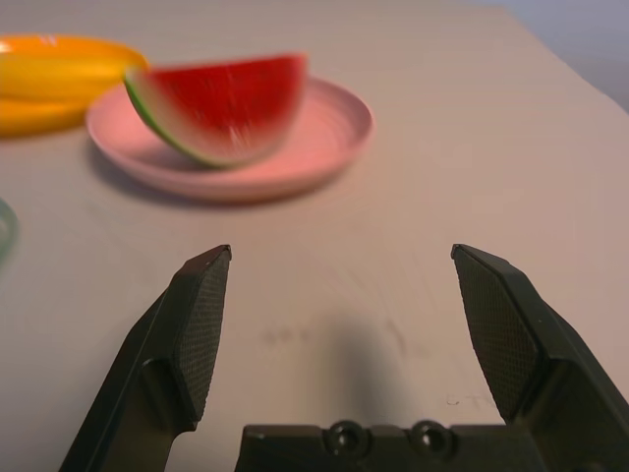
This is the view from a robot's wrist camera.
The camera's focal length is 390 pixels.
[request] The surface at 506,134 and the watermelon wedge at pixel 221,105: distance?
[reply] about 10.0 inches
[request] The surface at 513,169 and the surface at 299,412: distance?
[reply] about 9.9 inches
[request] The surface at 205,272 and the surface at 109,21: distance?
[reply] about 21.5 inches
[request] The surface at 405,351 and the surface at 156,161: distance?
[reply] about 7.7 inches
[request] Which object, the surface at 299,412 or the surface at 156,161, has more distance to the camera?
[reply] the surface at 156,161
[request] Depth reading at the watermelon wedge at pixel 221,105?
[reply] about 9.0 inches
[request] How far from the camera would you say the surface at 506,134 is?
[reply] about 13.4 inches
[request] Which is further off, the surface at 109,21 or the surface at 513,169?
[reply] the surface at 109,21
